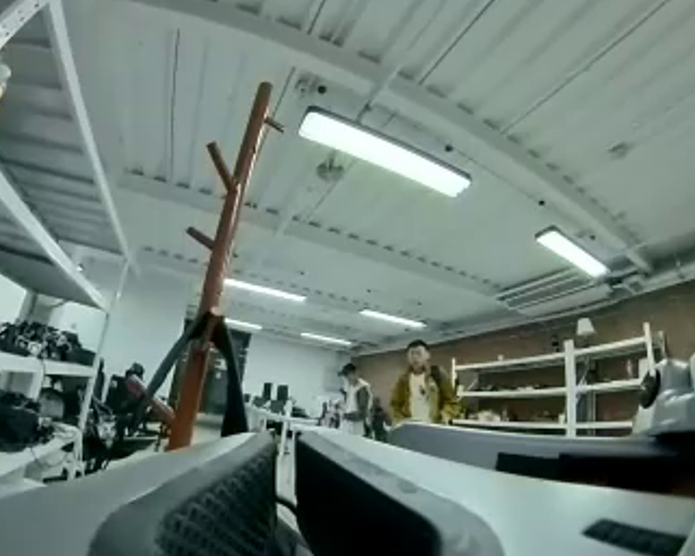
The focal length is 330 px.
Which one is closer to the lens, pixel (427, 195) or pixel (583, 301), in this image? pixel (427, 195)
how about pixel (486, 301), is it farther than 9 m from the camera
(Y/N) N
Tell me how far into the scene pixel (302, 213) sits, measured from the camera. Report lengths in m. 3.31 m
